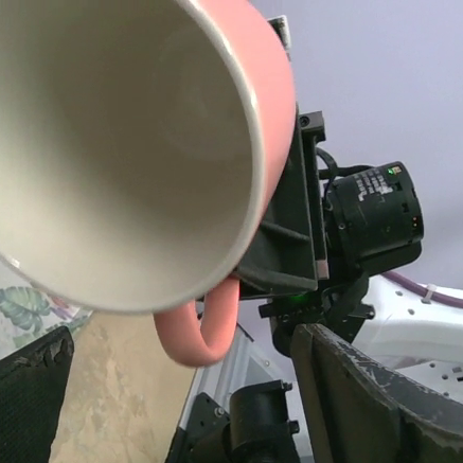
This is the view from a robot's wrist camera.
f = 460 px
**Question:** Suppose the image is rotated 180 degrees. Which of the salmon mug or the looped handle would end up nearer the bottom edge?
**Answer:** the salmon mug

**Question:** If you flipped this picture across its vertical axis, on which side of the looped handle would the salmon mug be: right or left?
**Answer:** right

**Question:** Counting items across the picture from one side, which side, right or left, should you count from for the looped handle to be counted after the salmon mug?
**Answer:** left

